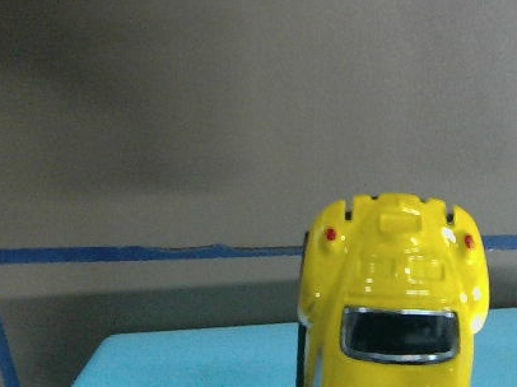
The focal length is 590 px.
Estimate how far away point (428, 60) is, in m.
0.289
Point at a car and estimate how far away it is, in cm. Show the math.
Position in the image: (394, 276)
Opposite edges: (298, 304), (488, 304)
Size in pixels = 488 - 298 = 190 px
True size ~ 5.1 cm
Distance = focal length * true size / size in pixels = 590 * 5.1 / 190 = 15.8 cm
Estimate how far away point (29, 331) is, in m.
0.346
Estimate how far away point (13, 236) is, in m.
0.324
